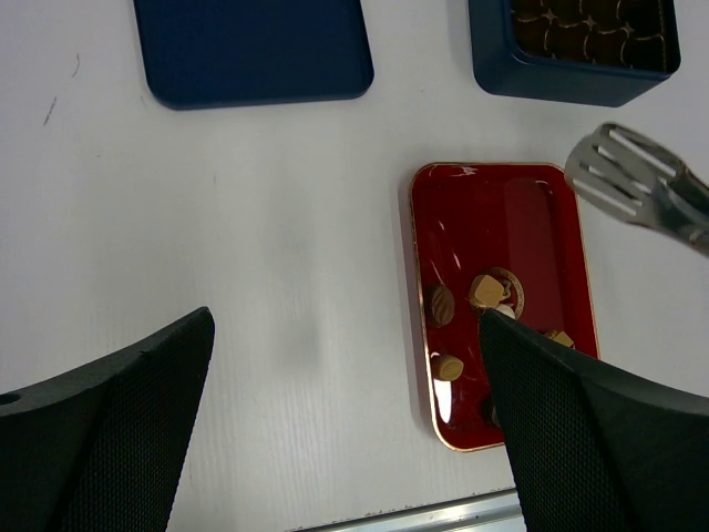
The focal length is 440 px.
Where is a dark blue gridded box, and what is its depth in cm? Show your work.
Pixel: (594, 52)
Edges: (473, 53), (679, 53)
Size in the image = 679 − 473 = 206 px
Real size ≈ 19.3 cm
Depth = focal length × real size / size in the image = 440 × 19.3 / 206 = 41.2 cm
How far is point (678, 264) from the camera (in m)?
0.445
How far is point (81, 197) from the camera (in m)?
0.313
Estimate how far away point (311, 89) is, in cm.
36.3
